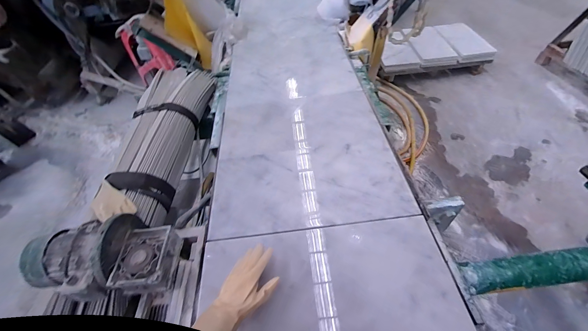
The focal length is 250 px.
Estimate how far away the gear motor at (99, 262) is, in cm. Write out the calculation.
Edge pixels: (18, 264), (180, 242)
Real size ~ 41.6 cm
Size in pixels = sqrt((180 - 18)**2 + (264 - 242)**2) = 163 px
Depth = focal length * real size / size in pixels = 250 * 41.6 / 163 = 63.8 cm
